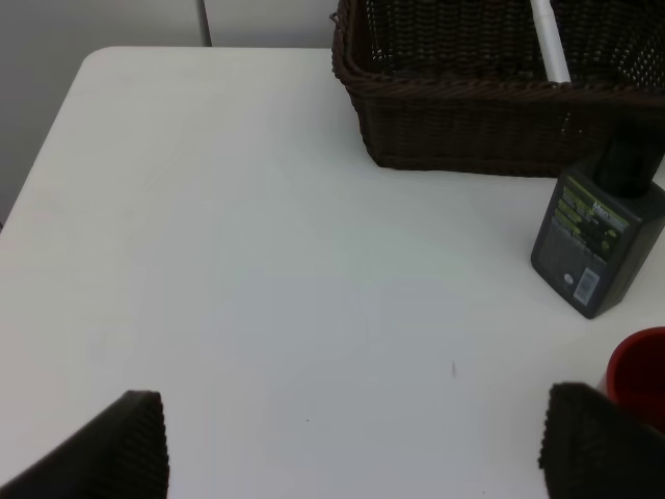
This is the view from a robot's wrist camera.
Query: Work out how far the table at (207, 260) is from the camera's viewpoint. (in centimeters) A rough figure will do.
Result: 48 cm
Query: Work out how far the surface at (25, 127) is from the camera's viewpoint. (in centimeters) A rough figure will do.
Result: 84 cm
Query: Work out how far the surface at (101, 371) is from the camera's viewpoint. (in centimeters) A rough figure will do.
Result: 42 cm
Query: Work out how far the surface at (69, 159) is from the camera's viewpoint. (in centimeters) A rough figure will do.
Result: 55 cm
